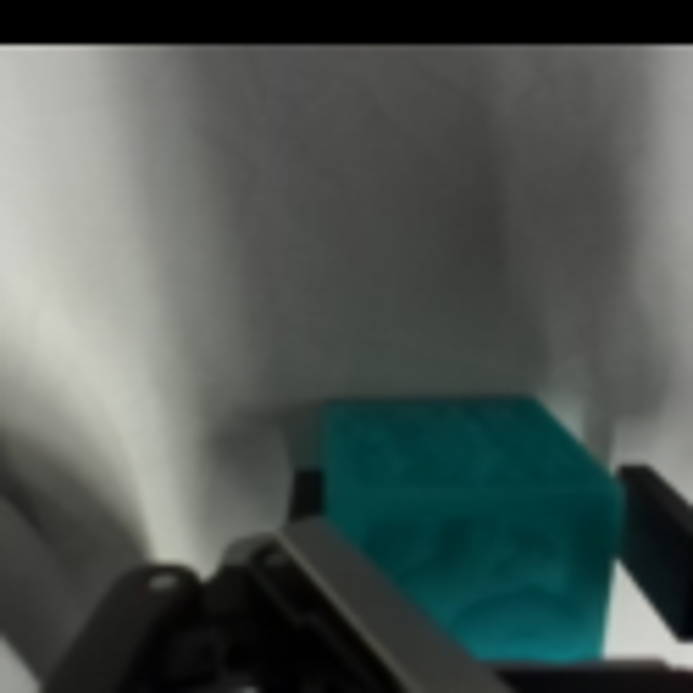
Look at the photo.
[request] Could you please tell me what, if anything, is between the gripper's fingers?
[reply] There is a teal cube between the gripper's fingers.
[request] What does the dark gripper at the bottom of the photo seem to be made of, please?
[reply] It seems to be made of hard plastic or metal.
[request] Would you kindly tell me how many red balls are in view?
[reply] There are none.
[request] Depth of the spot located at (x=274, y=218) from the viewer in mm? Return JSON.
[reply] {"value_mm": 155}
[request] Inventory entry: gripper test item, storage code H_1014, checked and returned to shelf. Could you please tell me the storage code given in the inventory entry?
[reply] The storage code given is H_1014.
